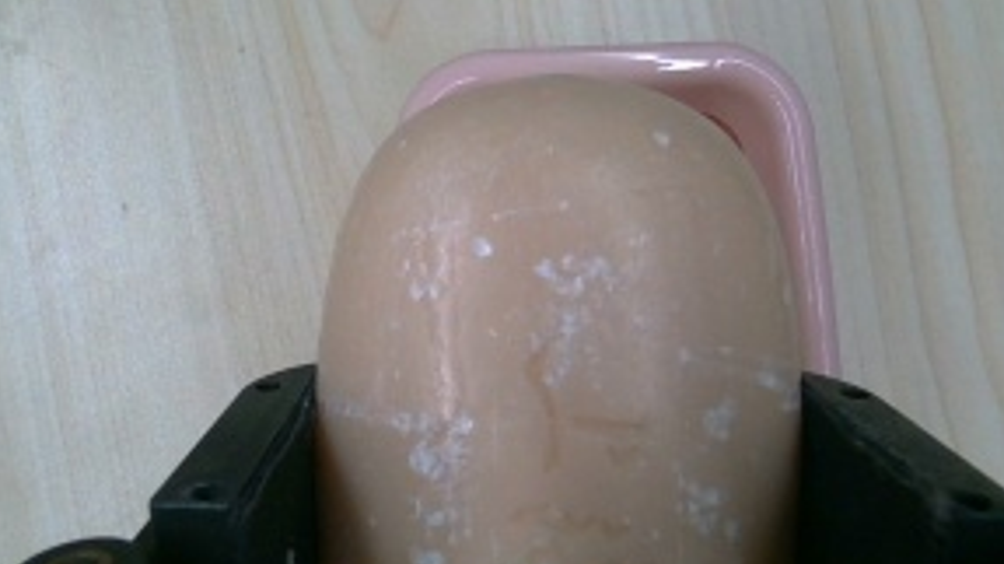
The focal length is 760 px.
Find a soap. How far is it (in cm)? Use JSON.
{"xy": [557, 415], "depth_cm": 7.0}
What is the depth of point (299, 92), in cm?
17.8
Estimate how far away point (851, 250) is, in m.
0.188
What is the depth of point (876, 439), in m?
0.075
